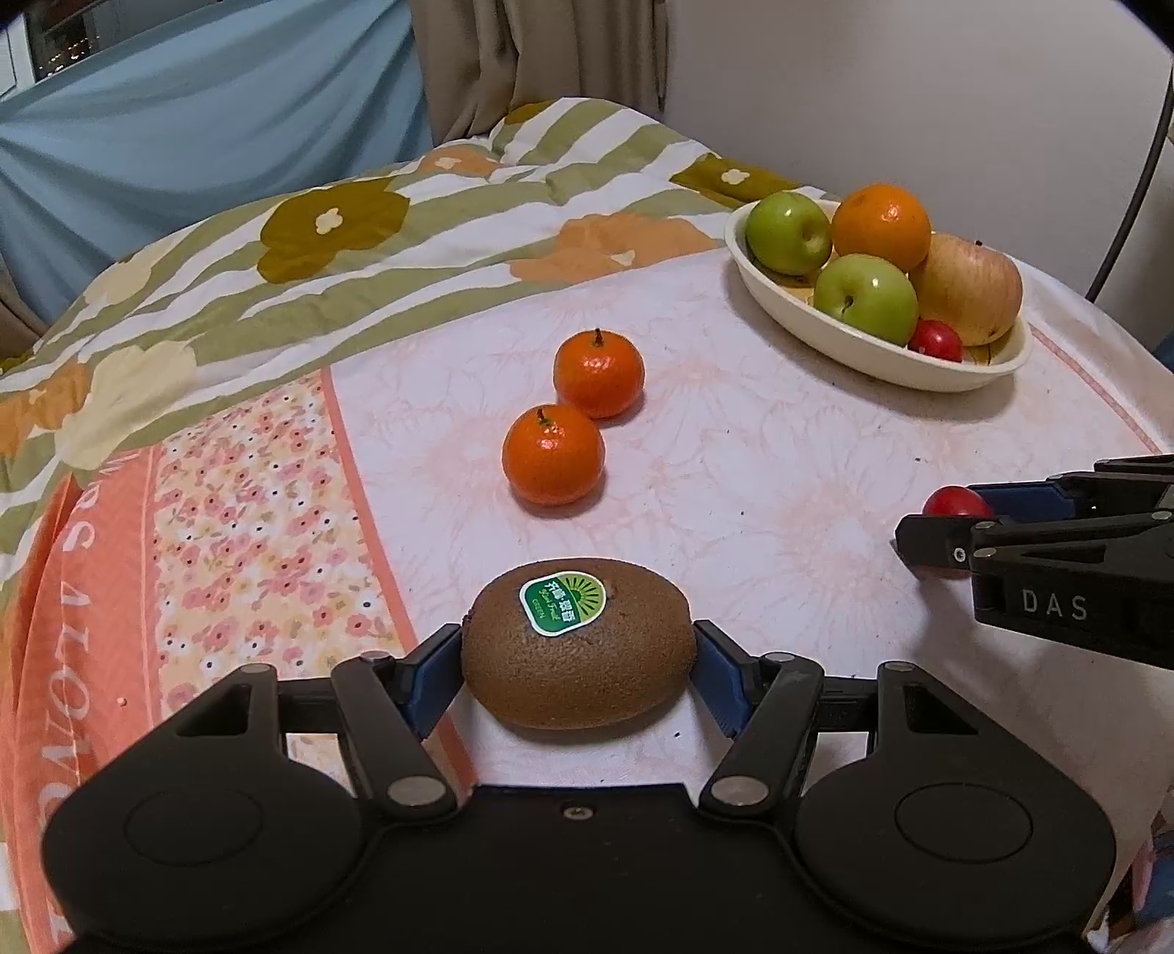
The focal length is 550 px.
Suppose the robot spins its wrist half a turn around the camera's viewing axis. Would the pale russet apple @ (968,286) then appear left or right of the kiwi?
left
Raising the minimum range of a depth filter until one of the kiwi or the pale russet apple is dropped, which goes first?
the kiwi
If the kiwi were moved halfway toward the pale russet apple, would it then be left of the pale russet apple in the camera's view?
yes
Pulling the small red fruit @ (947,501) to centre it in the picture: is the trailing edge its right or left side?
right
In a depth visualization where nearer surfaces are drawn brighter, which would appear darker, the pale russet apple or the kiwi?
the pale russet apple
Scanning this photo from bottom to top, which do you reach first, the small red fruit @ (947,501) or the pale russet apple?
the small red fruit
